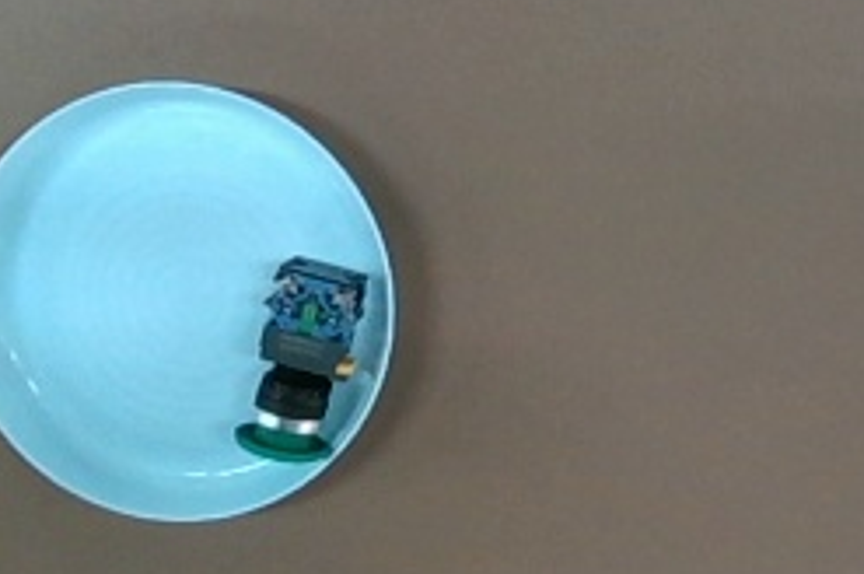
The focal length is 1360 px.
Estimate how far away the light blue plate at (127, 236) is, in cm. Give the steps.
True span: about 18.3 cm
Edges: (174, 85), (174, 519)
Span in the image = 519 - 85 = 434 px
Distance = focal length * true span / span in the image = 1360 * 18.3 / 434 = 57.3 cm
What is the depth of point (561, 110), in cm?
56.2
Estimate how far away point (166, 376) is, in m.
0.578
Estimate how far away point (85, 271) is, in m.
0.574
